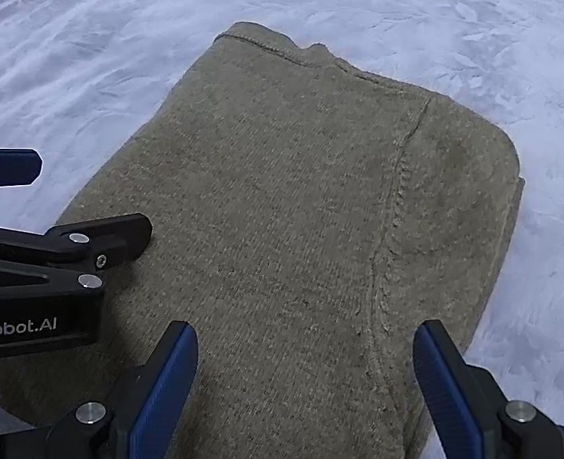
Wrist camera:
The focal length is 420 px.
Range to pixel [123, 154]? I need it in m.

0.205 m

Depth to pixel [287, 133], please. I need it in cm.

21.7 cm

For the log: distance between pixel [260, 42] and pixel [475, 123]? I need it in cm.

15.6 cm

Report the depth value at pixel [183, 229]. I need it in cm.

18.4 cm

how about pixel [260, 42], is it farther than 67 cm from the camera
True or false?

False

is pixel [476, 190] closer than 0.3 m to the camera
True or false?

True

